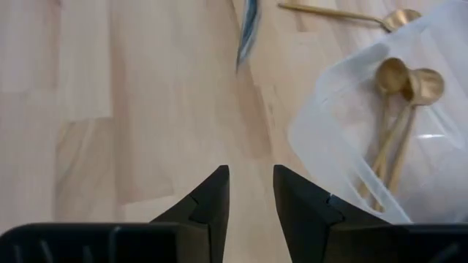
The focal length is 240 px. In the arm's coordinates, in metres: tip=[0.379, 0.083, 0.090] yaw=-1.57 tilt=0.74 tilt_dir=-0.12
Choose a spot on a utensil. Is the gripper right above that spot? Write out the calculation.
Utensil: pixel (400, 17)
Spot straight below the gripper: (232, 197)
Offset right in the image ≈ 0.209 m
Offset up in the image ≈ 0.217 m
Image right, in the arm's axes = (cos(yaw), sin(yaw)) = (cos(-1.57), sin(-1.57)) = (0.001, -1.000)
Image up, in the arm's axes = (-sin(yaw), cos(yaw)) = (1.000, 0.001)
Move = offset right · image right + offset up · image up = 0.209 · (0.001, -1.000) + 0.217 · (1.000, 0.001) = (0.217, -0.209) m
Target = tip + move = (0.379, 0.083) + (0.217, -0.209) = (0.596, -0.126) m
Distance to move = √(0.217² + (-0.209)²) = 0.301 m
Lined up (within 0.02 m)? 0.301 ≥ 0.02, so no
